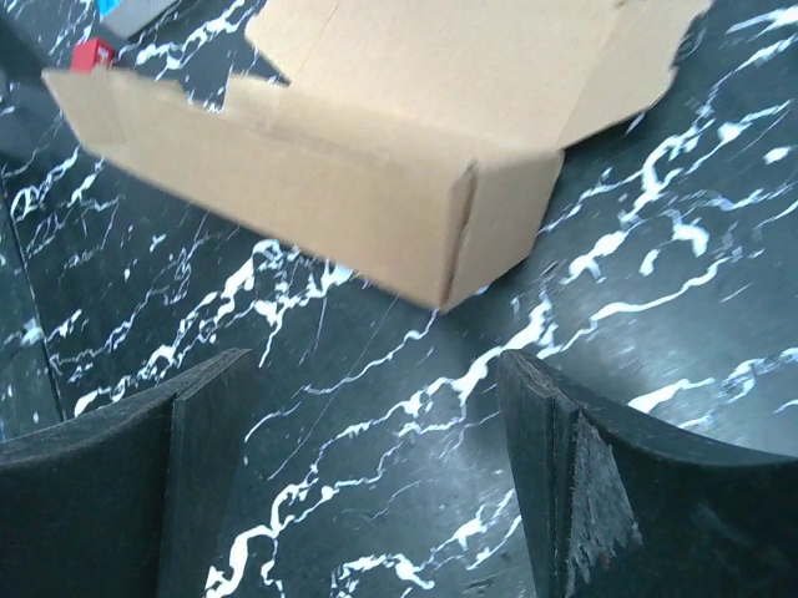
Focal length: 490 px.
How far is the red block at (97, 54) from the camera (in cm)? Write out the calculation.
Physical size ≈ 3.1 cm
Endpoints: (72, 54), (112, 54)
Apparent size = 112 − 72 = 40 px
Depth = focal length × physical size / apparent size = 490 × 3.1 / 40 = 38.0 cm
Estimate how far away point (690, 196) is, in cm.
22.0
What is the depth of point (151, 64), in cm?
38.0
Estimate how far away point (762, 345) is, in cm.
20.1
